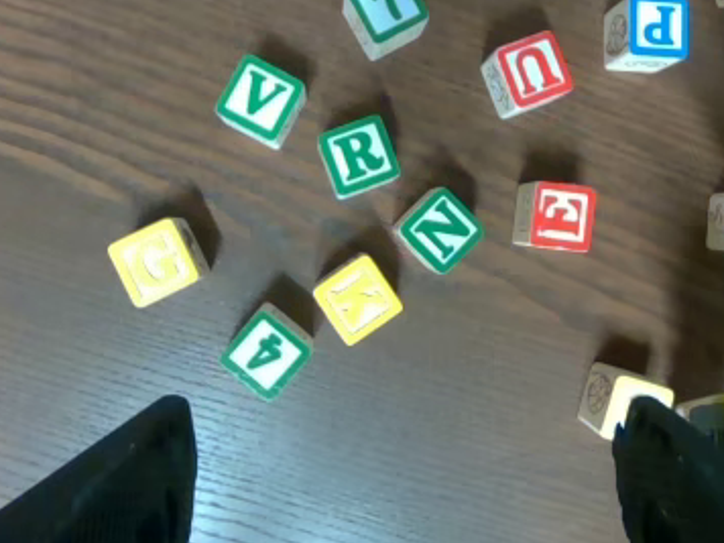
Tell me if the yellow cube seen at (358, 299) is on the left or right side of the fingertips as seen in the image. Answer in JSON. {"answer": "left"}
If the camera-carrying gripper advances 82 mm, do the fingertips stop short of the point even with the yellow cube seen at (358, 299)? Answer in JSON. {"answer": true}
